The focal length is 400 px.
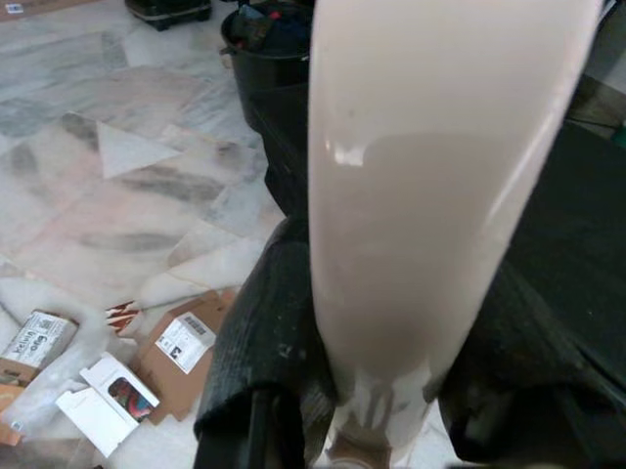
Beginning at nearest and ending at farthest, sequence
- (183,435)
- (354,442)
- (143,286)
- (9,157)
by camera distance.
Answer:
(354,442) < (183,435) < (143,286) < (9,157)

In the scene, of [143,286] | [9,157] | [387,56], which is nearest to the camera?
[387,56]

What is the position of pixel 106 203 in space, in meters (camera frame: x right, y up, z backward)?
(-0.528, 0.064, -1.003)

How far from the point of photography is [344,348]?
6.2 centimetres

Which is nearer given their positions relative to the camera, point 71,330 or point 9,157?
point 71,330

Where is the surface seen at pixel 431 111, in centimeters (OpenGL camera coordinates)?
(1.7, 1.7, -5.7)

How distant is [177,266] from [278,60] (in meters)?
0.531

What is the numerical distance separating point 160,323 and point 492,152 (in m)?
0.841

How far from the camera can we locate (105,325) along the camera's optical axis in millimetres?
815

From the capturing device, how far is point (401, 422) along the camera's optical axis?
0.240 feet

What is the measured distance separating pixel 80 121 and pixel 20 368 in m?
0.763

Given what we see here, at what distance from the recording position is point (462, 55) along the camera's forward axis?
0.176ft

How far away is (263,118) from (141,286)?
1.482ft

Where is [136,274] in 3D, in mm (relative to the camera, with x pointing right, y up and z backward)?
(-399, -101, -887)

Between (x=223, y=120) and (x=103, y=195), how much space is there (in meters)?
0.405

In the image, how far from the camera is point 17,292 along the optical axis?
0.858 m

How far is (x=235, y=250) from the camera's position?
3.035 ft

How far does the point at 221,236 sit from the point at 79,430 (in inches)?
18.16

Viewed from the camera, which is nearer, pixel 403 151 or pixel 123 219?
pixel 403 151

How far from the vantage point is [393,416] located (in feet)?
0.231

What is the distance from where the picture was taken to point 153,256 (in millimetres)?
914

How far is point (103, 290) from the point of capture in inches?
33.94

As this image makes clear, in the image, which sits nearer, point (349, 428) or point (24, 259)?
point (349, 428)
